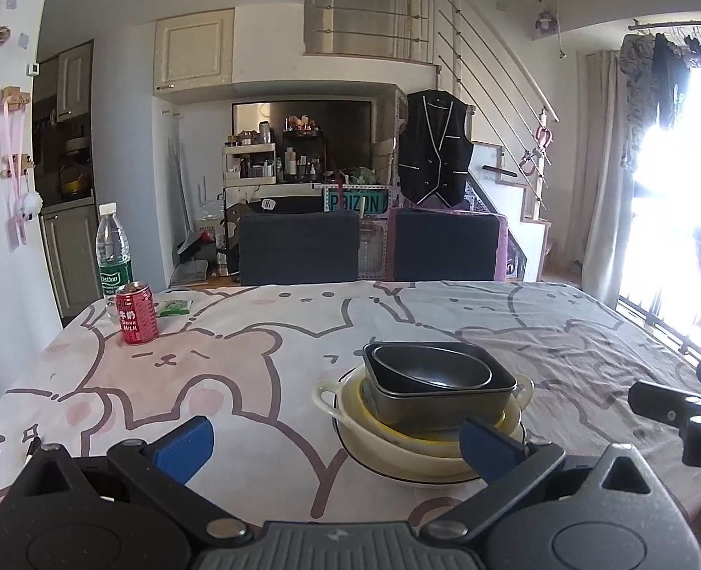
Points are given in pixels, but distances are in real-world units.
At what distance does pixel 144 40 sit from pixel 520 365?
8.196 ft

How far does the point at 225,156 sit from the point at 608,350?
2.235 metres

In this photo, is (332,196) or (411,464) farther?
(332,196)

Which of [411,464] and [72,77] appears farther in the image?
[72,77]

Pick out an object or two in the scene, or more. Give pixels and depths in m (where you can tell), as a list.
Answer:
- cream two-handled dish [333, 398]
- water bottle [113, 253]
- dark oval bowl [433, 368]: 0.368 m
- dark rectangular pan [443, 398]: 0.294 m
- green packet [175, 306]: 0.693 m
- red milk can [137, 313]: 0.541 m

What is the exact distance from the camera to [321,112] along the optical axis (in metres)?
2.456

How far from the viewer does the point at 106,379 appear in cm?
44.9

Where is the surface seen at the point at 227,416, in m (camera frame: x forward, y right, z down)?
(0.398, -0.143, 0.151)

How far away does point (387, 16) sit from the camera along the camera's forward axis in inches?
83.97

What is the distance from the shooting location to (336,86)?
2137 millimetres

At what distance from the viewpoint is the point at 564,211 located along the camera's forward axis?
2960 mm

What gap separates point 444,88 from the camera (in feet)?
6.813

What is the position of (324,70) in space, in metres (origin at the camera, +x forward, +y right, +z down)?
(1.932, -0.136, -1.265)

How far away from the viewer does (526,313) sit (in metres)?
0.714

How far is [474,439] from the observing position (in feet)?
0.392

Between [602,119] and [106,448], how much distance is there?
3633 millimetres

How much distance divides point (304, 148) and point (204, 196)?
0.834 m

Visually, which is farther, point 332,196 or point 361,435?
point 332,196
